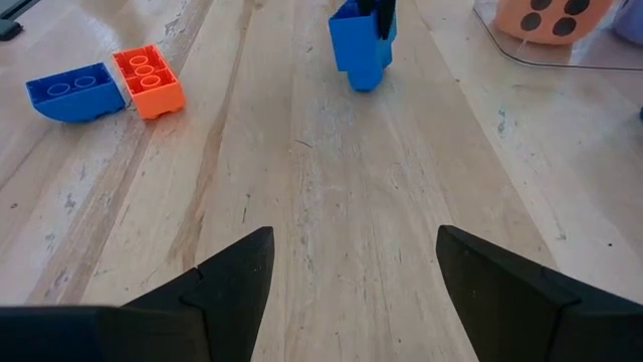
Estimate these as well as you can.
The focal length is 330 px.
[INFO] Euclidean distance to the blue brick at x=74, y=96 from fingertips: 0.21 metres
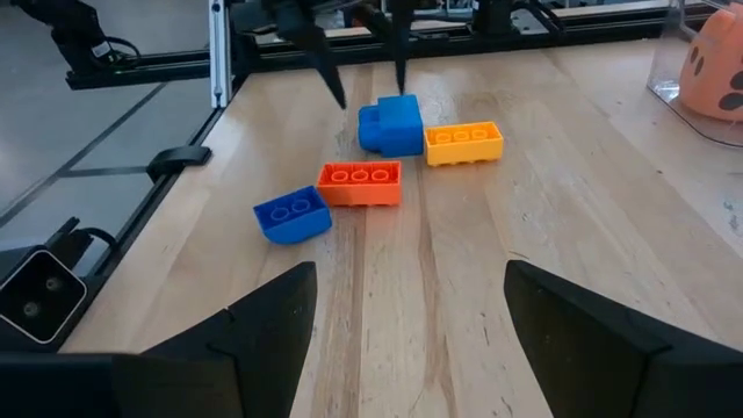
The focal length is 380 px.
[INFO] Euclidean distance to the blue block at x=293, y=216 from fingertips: 0.18 metres
